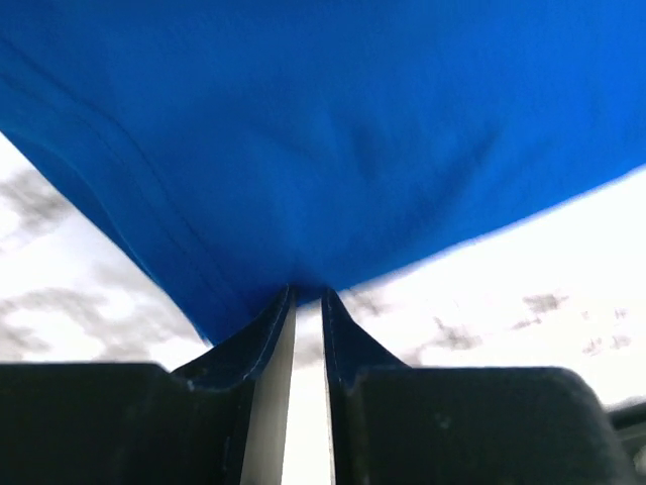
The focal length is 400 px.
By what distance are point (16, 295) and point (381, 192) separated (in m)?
0.139

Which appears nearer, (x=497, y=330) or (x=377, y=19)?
(x=377, y=19)

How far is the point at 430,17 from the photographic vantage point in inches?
4.09

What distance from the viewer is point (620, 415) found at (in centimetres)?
22.8

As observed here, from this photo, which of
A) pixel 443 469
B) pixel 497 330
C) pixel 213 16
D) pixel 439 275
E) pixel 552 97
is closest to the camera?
pixel 443 469

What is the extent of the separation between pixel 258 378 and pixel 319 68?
82 millimetres

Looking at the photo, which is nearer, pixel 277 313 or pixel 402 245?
pixel 277 313

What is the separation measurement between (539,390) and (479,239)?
0.126 metres

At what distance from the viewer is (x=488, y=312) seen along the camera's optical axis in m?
0.172

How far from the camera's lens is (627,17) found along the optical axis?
0.110m

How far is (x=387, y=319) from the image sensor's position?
0.555 ft

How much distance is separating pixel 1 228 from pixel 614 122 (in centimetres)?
20.4

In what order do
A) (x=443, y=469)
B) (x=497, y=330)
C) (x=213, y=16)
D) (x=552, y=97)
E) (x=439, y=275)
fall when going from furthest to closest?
1. (x=497, y=330)
2. (x=439, y=275)
3. (x=552, y=97)
4. (x=213, y=16)
5. (x=443, y=469)

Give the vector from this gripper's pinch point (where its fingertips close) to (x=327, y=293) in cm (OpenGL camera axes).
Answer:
(0.7, 0.3, 1.1)

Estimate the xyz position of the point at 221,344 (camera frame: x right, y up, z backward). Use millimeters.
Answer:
(-24, -23, -92)

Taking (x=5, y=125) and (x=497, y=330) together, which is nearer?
(x=5, y=125)

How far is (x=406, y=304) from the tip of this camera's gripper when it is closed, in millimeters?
43

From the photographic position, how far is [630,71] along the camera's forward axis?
0.386ft

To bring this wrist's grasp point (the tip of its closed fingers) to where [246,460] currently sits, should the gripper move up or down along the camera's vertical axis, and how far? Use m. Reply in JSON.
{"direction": "down", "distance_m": 0.016}

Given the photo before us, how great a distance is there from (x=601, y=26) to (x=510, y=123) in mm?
33

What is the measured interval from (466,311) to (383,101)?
0.329ft

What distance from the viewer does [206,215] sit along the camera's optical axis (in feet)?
0.425

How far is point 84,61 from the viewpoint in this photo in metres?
0.103

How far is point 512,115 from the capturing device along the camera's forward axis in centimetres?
12.1

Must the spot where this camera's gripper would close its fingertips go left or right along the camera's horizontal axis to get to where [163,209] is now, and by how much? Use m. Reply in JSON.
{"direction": "left", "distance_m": 0.046}

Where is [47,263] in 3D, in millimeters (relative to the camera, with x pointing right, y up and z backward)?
(-99, -6, -139)

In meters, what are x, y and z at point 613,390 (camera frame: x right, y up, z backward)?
(0.157, -0.078, -0.214)
